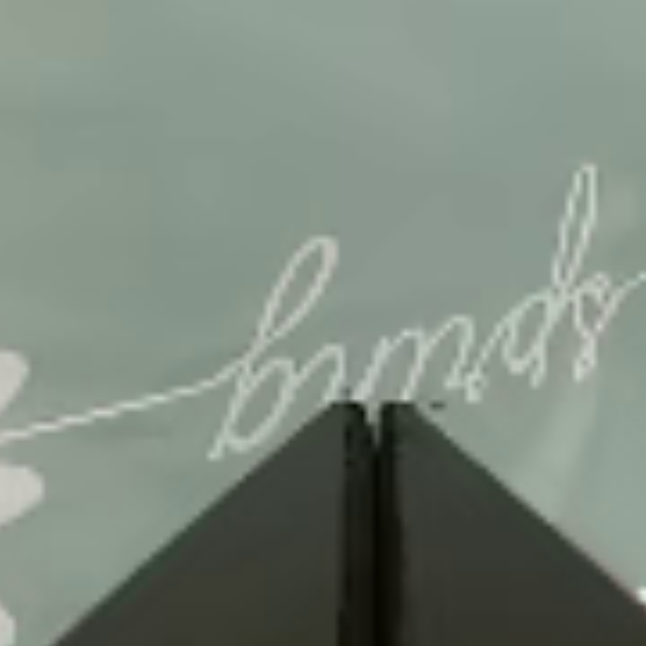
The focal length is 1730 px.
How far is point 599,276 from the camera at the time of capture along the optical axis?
0.357 meters

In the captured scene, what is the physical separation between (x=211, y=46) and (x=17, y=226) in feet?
0.153

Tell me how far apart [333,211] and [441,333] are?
0.036m

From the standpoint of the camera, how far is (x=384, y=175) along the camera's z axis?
0.326m

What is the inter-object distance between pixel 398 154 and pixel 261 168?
0.097 ft

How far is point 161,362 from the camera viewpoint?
0.308 m

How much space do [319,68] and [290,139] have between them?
1.4 centimetres

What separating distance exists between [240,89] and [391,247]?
0.147ft

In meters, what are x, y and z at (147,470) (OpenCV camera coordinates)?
(-0.031, 0.026, 0.310)

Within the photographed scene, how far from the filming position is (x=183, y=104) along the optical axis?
0.301 m

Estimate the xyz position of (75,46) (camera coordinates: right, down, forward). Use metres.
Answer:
(-0.042, -0.046, 0.289)

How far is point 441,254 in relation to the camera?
336 mm

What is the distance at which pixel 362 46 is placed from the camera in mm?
318

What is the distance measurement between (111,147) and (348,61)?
0.049 m

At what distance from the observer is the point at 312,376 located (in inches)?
12.81

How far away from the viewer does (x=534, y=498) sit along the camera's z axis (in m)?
0.358

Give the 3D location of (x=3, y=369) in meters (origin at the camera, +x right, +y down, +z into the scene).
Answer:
(-0.053, 0.008, 0.293)

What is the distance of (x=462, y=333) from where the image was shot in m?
0.342
